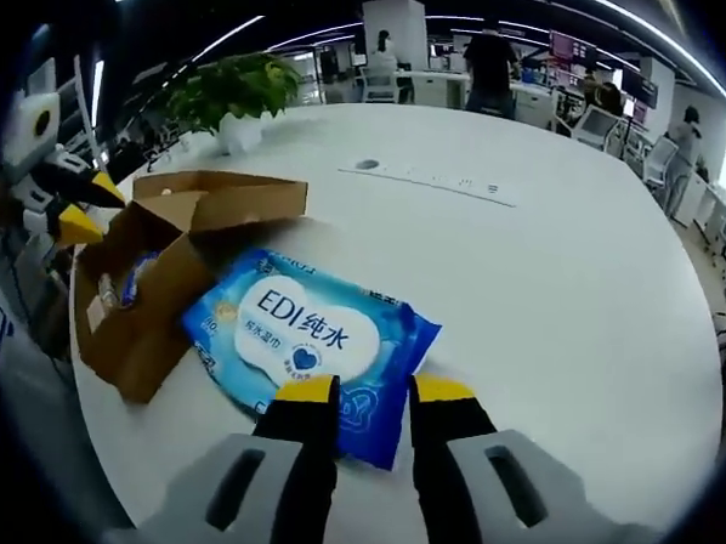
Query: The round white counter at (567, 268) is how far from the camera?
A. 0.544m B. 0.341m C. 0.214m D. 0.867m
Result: C. 0.214m
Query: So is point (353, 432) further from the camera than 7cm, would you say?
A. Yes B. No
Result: A. Yes
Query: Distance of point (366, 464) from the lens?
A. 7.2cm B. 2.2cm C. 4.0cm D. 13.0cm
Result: D. 13.0cm
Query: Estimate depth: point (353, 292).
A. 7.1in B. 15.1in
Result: A. 7.1in
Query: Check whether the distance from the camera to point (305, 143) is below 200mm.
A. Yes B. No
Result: B. No
